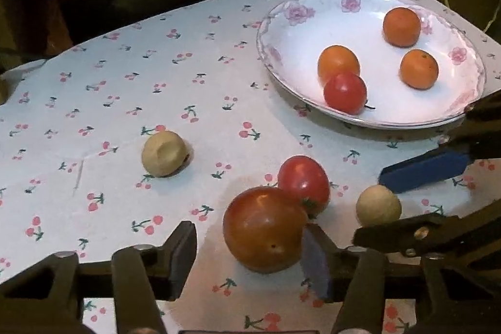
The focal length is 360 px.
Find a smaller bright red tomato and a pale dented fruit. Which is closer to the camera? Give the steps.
Smaller bright red tomato: pixel (304, 181), depth ≈ 18.8 cm
Pale dented fruit: pixel (164, 153), depth ≈ 20.9 cm
Compare the depths: 18.8 < 20.9
Answer: smaller bright red tomato
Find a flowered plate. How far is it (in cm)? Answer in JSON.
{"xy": [279, 44], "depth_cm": 27.4}
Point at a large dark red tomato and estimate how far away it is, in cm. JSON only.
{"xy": [263, 228], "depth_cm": 14.3}
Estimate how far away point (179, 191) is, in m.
0.213
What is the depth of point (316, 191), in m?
0.187
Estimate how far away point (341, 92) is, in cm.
21.8
